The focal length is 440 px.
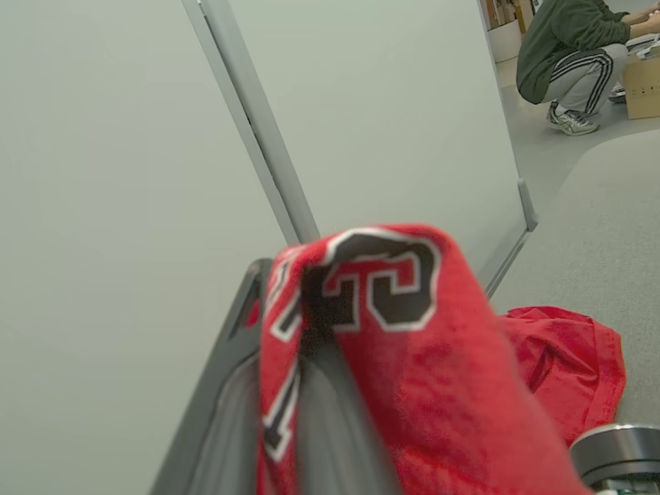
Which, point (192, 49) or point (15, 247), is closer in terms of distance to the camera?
point (15, 247)

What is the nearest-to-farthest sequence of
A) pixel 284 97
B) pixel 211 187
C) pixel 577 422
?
1. pixel 577 422
2. pixel 211 187
3. pixel 284 97

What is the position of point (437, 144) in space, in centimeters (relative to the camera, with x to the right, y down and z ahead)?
(25.2, -24.5, 108.0)

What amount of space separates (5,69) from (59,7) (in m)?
0.097

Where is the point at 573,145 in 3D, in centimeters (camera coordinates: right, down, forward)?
(118.5, -49.9, 231.3)

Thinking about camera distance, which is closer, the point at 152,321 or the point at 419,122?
the point at 152,321

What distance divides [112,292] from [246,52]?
39.2 cm

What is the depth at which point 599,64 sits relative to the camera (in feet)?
6.889

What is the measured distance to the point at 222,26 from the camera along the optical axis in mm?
601

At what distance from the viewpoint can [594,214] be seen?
2.909 feet

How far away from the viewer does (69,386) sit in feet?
1.513

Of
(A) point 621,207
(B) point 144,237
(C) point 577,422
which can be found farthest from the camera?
(A) point 621,207

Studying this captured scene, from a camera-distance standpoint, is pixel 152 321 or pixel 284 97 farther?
pixel 284 97

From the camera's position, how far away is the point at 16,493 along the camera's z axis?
16.41 inches

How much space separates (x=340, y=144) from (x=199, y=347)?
1.447ft

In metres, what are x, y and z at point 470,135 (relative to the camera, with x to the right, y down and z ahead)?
(0.368, -0.297, 1.215)

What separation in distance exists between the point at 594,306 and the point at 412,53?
2.084 feet

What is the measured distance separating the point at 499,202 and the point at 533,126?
1836 mm

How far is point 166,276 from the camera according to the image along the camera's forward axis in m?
0.559

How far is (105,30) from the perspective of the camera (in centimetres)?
48.2

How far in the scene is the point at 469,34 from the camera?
1.205 metres

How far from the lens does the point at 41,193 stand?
1.421 ft

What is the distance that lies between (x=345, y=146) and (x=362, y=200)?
0.108 metres
